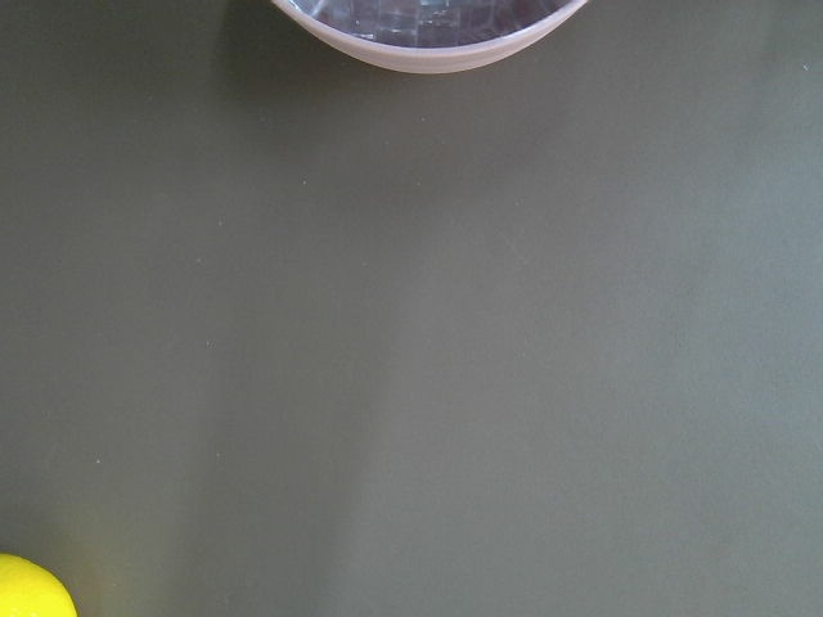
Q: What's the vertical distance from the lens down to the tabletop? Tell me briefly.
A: The camera is at 0.338 m.
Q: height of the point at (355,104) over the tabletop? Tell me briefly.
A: It's 0.000 m up.
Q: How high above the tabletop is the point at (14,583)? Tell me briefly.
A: Its height is 0.031 m.
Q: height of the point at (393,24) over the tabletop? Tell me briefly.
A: Its height is 0.045 m.
